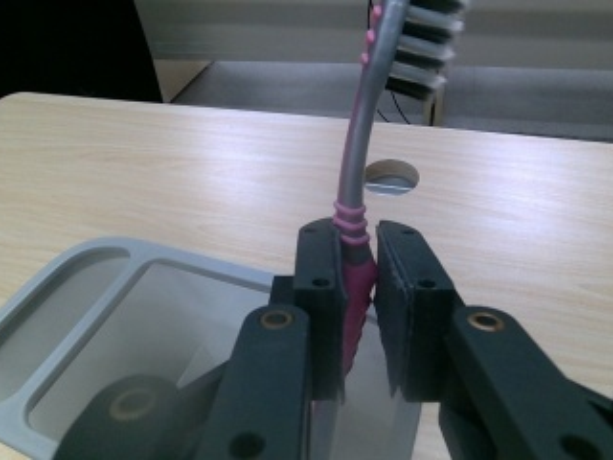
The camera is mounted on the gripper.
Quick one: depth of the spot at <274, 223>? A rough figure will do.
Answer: 13 inches
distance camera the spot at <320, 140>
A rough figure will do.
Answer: 16 inches
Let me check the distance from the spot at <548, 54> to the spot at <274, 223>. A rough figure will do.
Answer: 51 inches
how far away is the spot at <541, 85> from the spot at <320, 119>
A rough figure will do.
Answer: 61 inches
